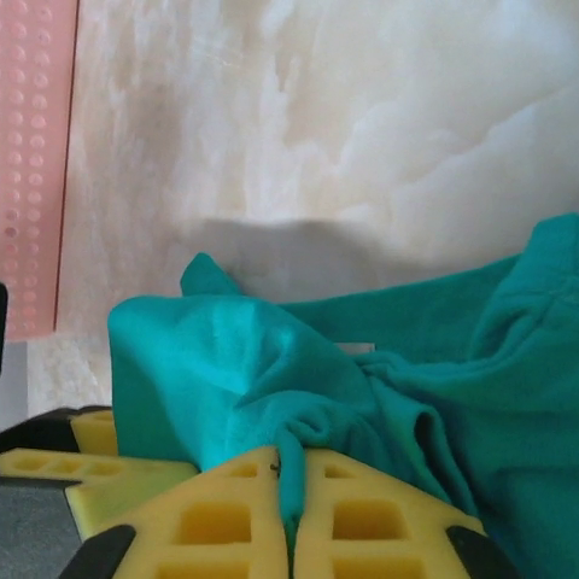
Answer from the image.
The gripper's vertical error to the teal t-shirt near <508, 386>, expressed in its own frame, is 2.1 cm up.
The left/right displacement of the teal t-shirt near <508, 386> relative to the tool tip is 3.8 cm to the right.
